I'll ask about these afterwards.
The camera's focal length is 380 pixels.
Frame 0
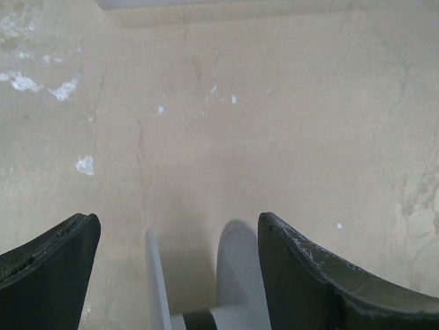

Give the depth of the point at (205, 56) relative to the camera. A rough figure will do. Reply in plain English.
That's 362 mm.
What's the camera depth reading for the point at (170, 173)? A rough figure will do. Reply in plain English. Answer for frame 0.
It's 351 mm away.
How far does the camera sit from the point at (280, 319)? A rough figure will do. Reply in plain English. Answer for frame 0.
It's roughly 113 mm from the lens.
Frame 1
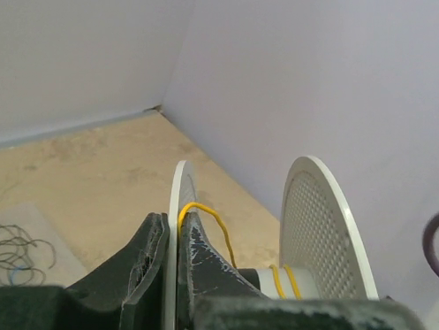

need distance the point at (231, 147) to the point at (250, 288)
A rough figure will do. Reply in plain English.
Approximately 884 mm.
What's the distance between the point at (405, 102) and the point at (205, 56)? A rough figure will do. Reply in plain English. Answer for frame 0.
The distance is about 221 mm.
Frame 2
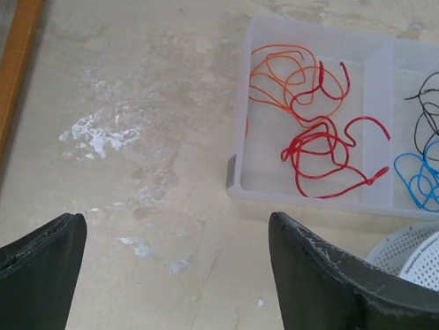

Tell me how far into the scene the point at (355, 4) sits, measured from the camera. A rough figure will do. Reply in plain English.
The camera is 450 mm from the point at (355, 4).
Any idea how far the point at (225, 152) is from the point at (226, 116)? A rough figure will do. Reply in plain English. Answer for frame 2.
Straight line: 39 mm.
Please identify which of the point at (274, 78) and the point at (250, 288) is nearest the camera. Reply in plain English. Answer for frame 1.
The closer one is the point at (250, 288).
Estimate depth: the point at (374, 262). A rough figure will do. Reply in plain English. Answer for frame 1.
Its depth is about 796 mm.
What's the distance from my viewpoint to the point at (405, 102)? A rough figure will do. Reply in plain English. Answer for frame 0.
About 414 mm from the camera.
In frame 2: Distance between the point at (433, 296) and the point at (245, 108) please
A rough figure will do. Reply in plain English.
It's about 283 mm.
